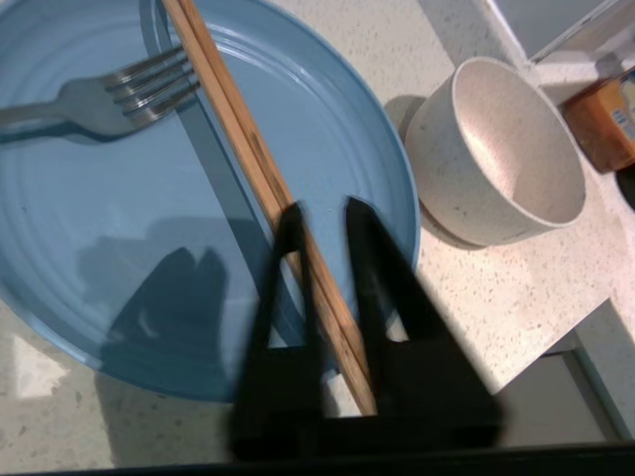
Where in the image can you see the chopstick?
(263, 186)

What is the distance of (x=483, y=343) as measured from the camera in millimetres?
260

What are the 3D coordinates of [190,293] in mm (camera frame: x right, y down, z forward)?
(-54, 23, 176)

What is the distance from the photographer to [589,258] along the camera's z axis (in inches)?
14.13

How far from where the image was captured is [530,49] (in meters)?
0.312

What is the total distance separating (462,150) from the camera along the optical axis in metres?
0.225

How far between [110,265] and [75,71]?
0.086m

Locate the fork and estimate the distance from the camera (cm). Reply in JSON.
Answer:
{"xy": [97, 110], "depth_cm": 17.5}

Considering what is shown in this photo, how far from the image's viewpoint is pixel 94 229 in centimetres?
16.6

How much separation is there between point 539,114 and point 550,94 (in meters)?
0.093

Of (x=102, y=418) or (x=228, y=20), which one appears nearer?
(x=102, y=418)

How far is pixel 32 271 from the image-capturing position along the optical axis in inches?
5.56

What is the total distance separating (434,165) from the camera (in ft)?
0.787

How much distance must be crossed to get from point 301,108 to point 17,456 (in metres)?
0.196

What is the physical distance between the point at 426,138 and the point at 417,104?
0.249 feet

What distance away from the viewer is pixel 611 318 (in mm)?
355

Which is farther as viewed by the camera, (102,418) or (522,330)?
(522,330)

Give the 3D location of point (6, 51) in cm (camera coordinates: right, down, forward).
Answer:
(-12.1, -7.3, 16.0)
